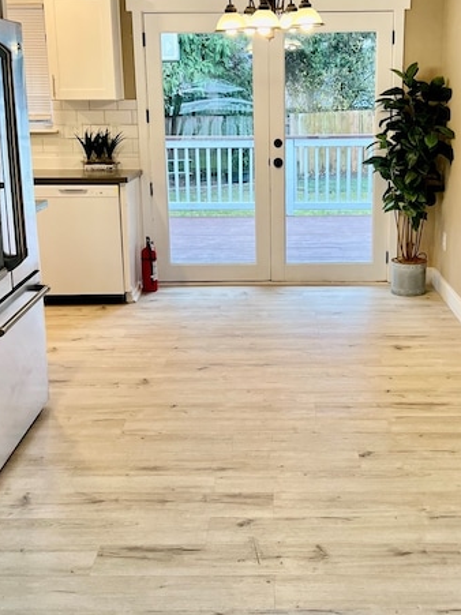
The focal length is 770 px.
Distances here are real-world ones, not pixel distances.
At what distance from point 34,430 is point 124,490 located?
2.46 ft

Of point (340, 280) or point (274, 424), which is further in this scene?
point (340, 280)

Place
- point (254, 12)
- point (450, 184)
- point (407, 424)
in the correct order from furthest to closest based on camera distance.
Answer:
point (450, 184), point (254, 12), point (407, 424)

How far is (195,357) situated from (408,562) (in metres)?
2.19

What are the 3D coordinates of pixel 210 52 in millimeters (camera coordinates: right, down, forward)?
(-144, -1916, 5764)

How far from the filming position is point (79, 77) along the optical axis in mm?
5634

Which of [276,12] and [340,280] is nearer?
[276,12]

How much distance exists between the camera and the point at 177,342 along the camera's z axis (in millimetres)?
4763

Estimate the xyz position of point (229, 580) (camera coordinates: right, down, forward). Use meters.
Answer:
(0.00, 0.87, 2.48)

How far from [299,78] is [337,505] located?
3815 mm

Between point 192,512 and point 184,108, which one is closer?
point 192,512

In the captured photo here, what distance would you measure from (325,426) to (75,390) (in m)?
1.36

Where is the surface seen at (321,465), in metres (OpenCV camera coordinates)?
(0.38, 0.65, 3.17)

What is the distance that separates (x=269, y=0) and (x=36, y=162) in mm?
2416

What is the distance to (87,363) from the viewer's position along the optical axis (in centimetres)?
446

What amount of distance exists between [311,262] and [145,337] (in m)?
1.79

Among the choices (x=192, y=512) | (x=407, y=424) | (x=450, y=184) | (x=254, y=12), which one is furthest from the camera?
(x=450, y=184)

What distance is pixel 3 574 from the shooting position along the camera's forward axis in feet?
8.42

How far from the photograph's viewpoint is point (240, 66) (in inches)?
228

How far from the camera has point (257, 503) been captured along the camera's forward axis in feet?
9.56

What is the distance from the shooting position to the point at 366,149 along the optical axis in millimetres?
5806

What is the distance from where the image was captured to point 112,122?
5.92 metres

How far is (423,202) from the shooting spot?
540 cm
